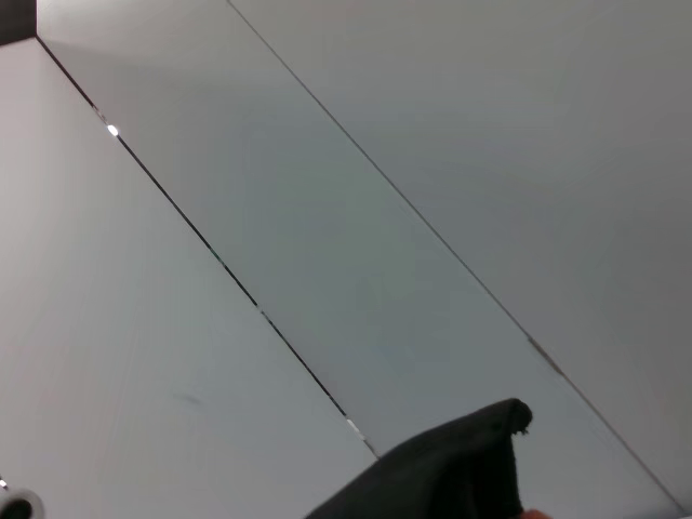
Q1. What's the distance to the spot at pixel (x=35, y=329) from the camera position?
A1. The spot at pixel (x=35, y=329) sits about 34.5 inches away.

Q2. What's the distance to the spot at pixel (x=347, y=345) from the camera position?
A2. The spot at pixel (x=347, y=345) sits about 35.2 inches away.

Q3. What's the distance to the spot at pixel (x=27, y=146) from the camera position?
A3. The spot at pixel (x=27, y=146) sits about 39.1 inches away.

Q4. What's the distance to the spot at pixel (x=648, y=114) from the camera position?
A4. The spot at pixel (x=648, y=114) sits about 20.3 inches away.

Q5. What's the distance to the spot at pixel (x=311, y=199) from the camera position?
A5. The spot at pixel (x=311, y=199) sits about 31.8 inches away.

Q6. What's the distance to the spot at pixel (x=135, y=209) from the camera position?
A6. The spot at pixel (x=135, y=209) sits about 39.9 inches away.

